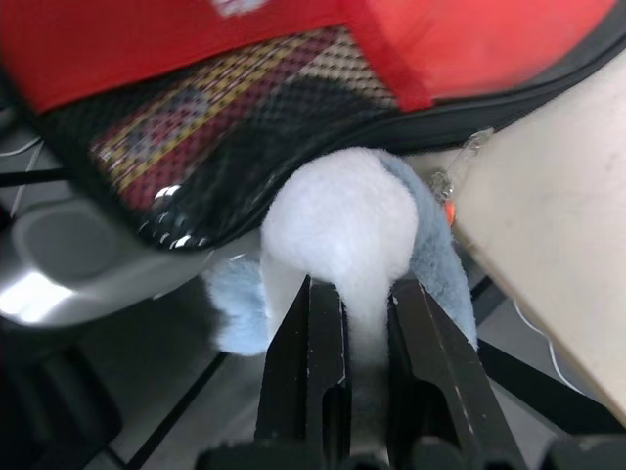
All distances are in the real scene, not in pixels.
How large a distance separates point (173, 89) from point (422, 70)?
0.10 m

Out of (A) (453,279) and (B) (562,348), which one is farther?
(B) (562,348)

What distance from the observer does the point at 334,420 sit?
0.06 metres

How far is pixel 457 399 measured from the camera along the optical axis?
59mm

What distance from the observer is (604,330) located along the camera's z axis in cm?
16.9

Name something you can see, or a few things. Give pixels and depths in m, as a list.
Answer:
- fluffy white tuft (337, 224): 0.081 m

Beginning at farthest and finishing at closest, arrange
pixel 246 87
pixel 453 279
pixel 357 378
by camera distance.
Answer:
1. pixel 246 87
2. pixel 453 279
3. pixel 357 378

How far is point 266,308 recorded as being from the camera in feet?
0.38

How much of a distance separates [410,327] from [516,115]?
13.7 centimetres

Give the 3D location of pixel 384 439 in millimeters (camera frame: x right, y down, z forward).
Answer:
(15, 40, 75)

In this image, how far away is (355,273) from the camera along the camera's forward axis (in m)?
0.08

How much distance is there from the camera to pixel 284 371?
0.07m

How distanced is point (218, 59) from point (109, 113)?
1.81 inches

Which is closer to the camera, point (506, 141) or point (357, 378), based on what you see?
point (357, 378)

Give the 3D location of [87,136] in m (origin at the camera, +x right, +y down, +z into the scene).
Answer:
(-0.083, -0.037, 0.144)

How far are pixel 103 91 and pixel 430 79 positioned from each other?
0.12m

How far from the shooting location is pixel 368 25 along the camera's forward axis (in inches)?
5.98

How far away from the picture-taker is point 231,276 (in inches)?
5.13
